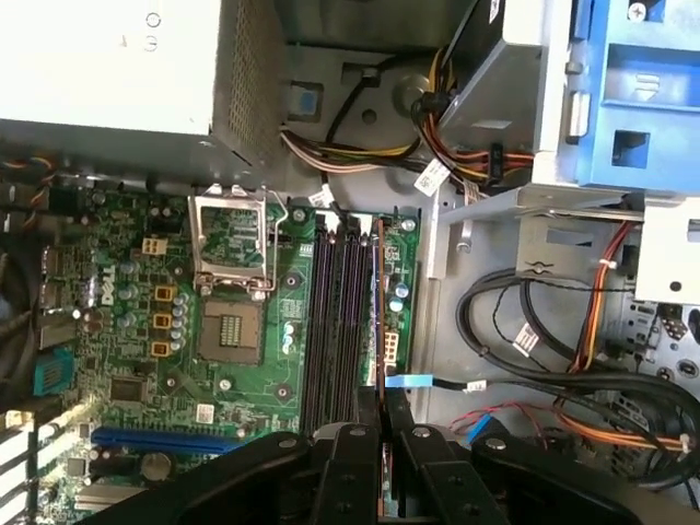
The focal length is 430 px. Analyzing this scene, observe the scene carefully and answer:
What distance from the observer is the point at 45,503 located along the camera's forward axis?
11.60 inches

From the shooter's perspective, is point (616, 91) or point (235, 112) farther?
point (235, 112)

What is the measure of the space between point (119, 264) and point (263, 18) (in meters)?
0.177

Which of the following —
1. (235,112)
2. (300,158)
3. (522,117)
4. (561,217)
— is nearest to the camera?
(235,112)

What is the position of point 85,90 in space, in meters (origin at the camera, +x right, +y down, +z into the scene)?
(-0.087, -0.058, 0.140)

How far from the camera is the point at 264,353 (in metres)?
0.290

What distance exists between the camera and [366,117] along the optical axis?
0.957ft

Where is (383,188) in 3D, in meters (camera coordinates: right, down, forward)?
(0.022, -0.053, 0.294)

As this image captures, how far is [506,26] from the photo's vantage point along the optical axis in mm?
139

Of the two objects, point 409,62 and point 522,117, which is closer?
point 522,117

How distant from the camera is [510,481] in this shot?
0.098 m

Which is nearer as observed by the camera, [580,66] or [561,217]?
[580,66]

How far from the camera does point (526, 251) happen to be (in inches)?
9.58

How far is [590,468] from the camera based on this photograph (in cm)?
9.4

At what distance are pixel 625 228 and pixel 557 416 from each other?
12.7 centimetres

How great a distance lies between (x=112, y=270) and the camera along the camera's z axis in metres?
0.286

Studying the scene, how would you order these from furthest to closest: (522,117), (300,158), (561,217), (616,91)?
(300,158) → (561,217) → (522,117) → (616,91)

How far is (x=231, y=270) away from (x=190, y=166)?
0.085m

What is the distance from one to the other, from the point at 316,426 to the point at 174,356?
10.6cm

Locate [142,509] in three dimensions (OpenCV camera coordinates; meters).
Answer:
(-0.038, 0.045, 0.079)

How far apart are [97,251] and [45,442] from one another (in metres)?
0.137

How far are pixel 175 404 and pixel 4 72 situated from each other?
0.714 ft

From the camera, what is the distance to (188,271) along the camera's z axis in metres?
0.286
